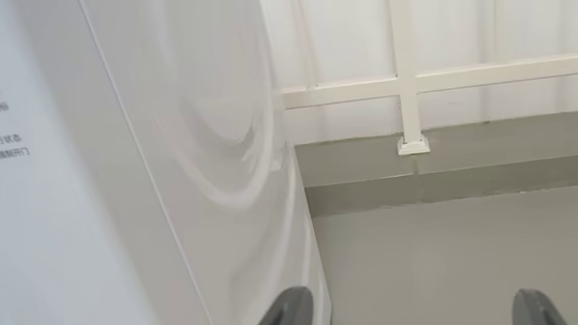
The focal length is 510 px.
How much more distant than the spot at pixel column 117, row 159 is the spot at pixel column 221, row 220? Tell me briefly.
Around 11.8 cm, I think.
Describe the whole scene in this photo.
A glossy white object with a curved, moulded surface fills much of the left side, next to a pale panel with some dark printed characters at the edge. Behind it are a plain grey floor, a raised grey ledge and a cream-coloured metal railing in front of a white backdrop. Two dark gripper tips poke in at the bottom of the view.
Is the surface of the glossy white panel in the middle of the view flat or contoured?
It is contoured, with curved ridges and hollows.
